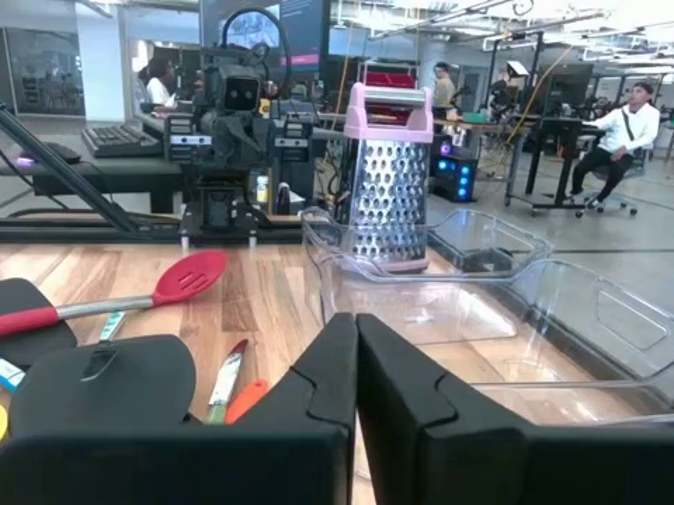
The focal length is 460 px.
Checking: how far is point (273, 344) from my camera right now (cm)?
I'd say 46.0 centimetres.
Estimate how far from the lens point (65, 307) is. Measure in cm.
About 42.5 centimetres from the camera.
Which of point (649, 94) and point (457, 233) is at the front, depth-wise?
Point (457, 233) is closer to the camera.
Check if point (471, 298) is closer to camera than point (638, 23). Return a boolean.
true
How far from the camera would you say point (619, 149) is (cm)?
Approximately 439.1 centimetres.
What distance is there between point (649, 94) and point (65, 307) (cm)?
518.4 centimetres or so.
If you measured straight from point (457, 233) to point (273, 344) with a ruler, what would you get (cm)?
36.0 centimetres
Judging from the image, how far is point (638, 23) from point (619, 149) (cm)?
Just about 158.6 centimetres.
